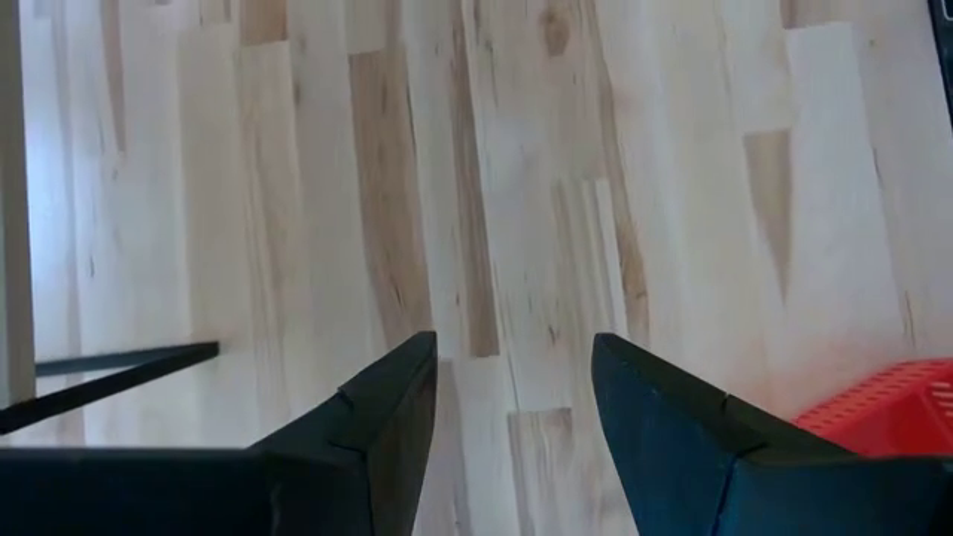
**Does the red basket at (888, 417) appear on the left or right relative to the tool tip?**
Right.

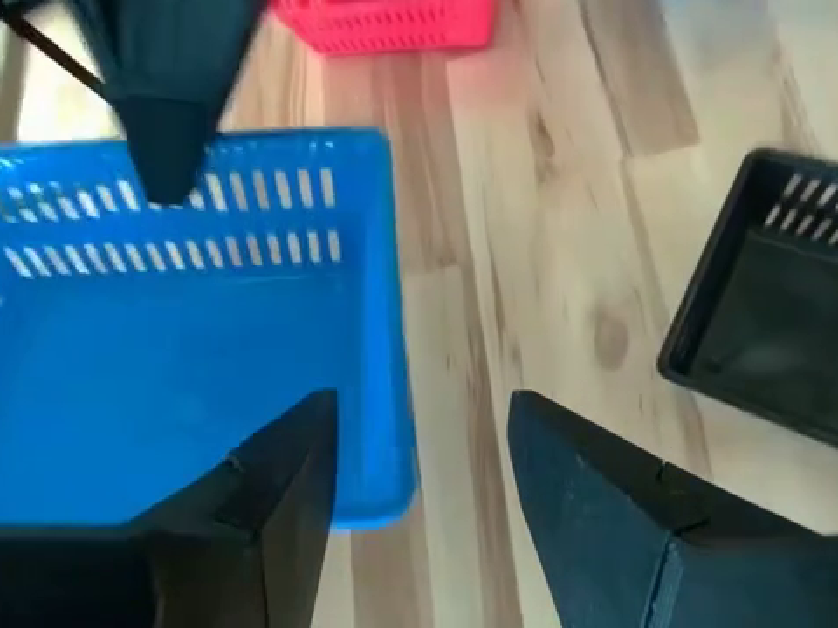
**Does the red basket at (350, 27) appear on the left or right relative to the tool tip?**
Left.

